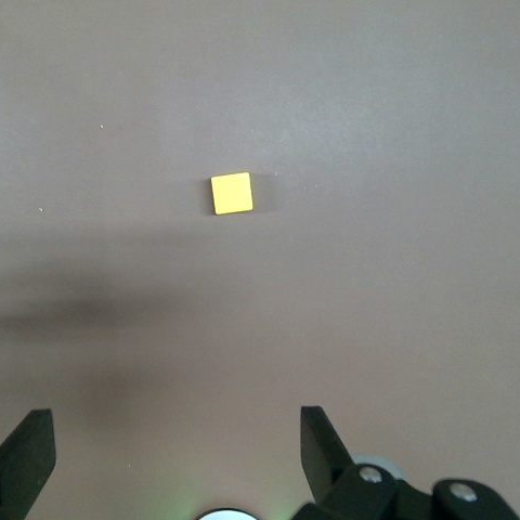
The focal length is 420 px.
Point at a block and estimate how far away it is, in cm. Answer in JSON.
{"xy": [232, 197], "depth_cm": 55.6}
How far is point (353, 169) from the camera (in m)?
0.579
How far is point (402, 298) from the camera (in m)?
0.611
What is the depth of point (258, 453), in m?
0.676
